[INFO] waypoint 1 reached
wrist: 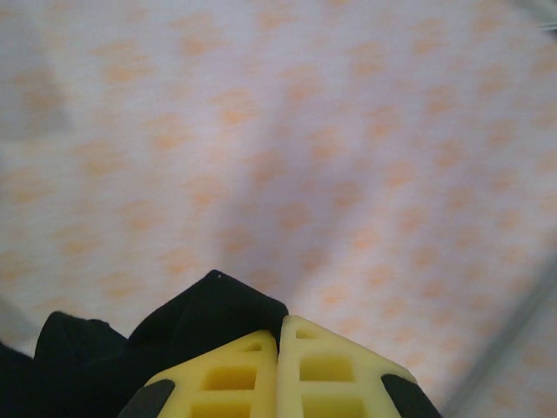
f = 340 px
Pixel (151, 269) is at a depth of 512 millimetres.
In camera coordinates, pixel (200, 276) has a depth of 540 millimetres.
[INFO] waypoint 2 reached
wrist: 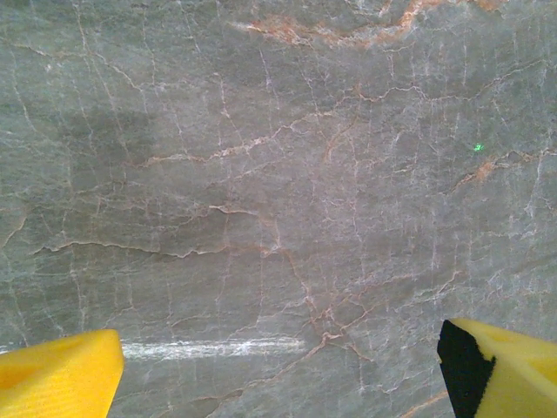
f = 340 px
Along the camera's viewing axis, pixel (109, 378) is 88 millimetres out.
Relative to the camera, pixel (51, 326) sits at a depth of 137 millimetres.
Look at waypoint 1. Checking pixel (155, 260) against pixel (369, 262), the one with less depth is pixel (155, 260).
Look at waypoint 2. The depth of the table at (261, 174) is 162 millimetres.
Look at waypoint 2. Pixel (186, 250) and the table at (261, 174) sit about 49 millimetres from each other.
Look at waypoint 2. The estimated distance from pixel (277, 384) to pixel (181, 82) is 162 millimetres.
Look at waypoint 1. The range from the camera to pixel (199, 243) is 515 millimetres.
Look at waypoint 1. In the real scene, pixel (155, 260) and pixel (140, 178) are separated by 130 millimetres, point to point.
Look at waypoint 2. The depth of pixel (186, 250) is 154 millimetres.
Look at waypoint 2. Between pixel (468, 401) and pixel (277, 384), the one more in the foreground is pixel (468, 401).
